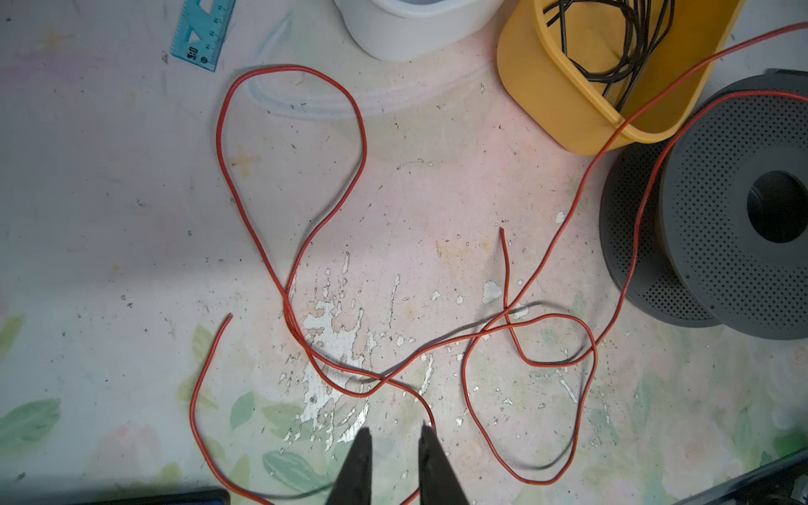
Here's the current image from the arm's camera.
- Would the yellow tub at (562, 100) be left of centre in a horizontally flipped copy of this image?
- yes
- Would it be wrong to say the part of the yellow tub at (562, 100) is in the left half of the picture?
- yes
